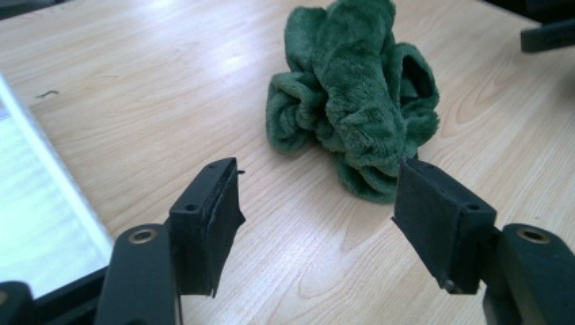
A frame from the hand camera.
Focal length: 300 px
Q: Which one is farther, camera-wise: the spot at pixel x=494, y=20 or the spot at pixel x=72, y=224?
A: the spot at pixel x=494, y=20
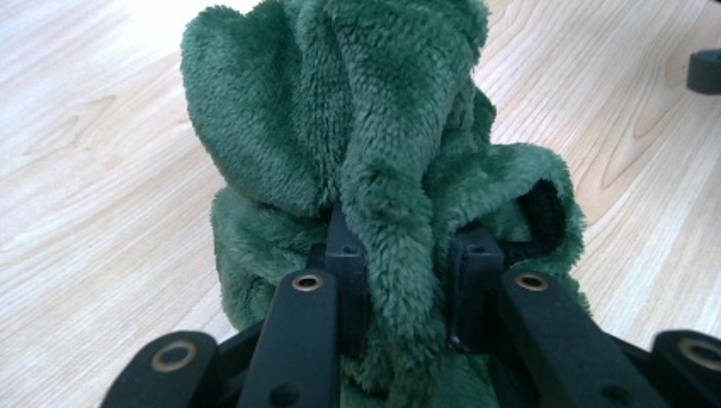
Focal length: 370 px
Q: Which one is farther, camera-wise: the spot at pixel x=351, y=332 or the spot at pixel x=490, y=82?
A: the spot at pixel x=490, y=82
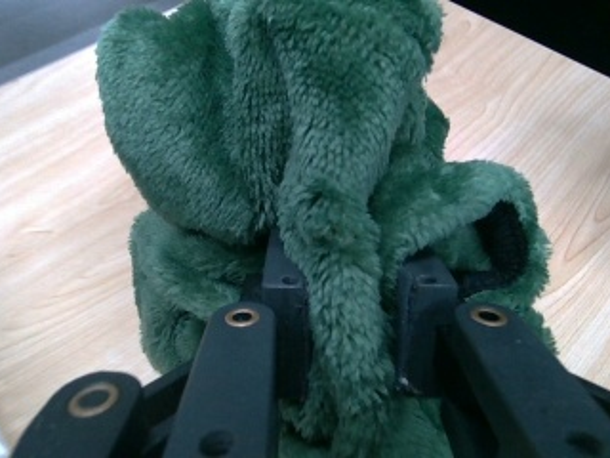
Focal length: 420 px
Q: Which one is farther, camera-wise: the spot at pixel x=532, y=403 or the spot at pixel x=56, y=142?
A: the spot at pixel x=56, y=142
